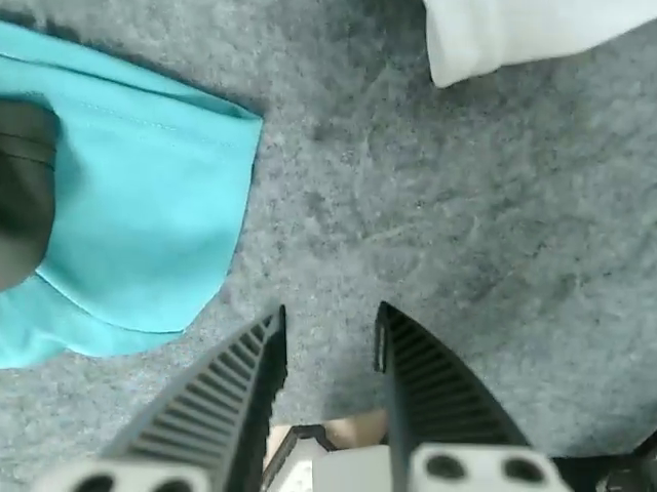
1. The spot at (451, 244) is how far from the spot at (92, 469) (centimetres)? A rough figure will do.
16 centimetres
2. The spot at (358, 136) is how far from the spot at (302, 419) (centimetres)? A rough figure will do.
15 centimetres
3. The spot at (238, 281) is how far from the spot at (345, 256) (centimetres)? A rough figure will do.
5 centimetres
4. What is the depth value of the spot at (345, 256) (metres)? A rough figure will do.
0.20 metres
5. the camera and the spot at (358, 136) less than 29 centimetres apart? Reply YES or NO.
YES
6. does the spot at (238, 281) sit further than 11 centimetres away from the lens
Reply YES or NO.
YES
